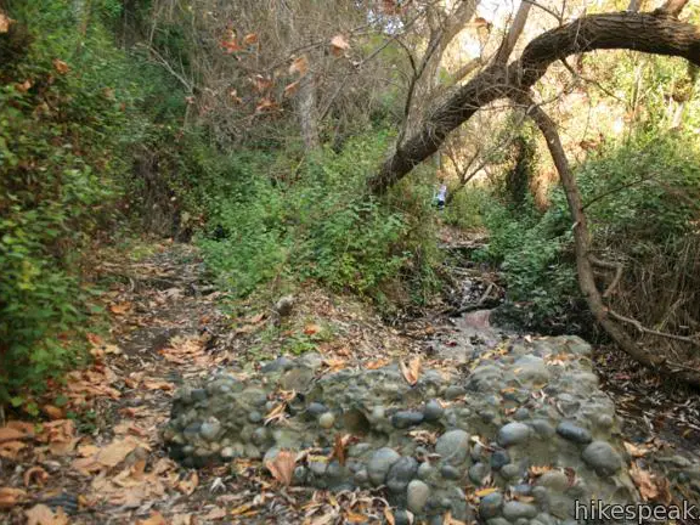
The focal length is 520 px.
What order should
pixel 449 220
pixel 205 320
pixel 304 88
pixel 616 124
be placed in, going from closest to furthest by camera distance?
pixel 205 320
pixel 616 124
pixel 304 88
pixel 449 220

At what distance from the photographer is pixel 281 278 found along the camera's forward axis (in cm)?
648

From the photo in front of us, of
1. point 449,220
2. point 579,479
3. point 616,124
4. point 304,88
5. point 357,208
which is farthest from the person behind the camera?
point 449,220

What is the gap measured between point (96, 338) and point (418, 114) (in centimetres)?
553

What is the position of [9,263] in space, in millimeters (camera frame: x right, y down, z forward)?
(-1936, 3, 3020)

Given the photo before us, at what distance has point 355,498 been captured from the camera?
3147 mm

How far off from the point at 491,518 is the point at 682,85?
7.91 m

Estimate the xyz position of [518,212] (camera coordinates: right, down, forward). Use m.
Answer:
(3.65, -1.10, 11.24)

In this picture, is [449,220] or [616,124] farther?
[449,220]

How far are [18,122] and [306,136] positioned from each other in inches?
318

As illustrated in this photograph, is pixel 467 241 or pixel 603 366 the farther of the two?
pixel 467 241

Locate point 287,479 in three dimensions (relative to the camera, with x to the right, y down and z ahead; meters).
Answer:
(-0.40, 1.39, 3.35)

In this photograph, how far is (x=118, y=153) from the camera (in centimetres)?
716

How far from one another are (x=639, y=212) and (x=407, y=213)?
3321 millimetres

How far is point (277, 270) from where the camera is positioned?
6.50 metres

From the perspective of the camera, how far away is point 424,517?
3.00 m

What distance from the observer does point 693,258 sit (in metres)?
6.10

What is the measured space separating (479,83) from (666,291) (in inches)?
135

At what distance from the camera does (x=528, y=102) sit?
21.3 feet

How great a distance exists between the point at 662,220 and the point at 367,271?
12.8 ft

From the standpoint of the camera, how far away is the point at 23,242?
310cm

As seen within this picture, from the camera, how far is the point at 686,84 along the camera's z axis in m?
8.01

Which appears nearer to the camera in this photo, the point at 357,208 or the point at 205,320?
the point at 205,320
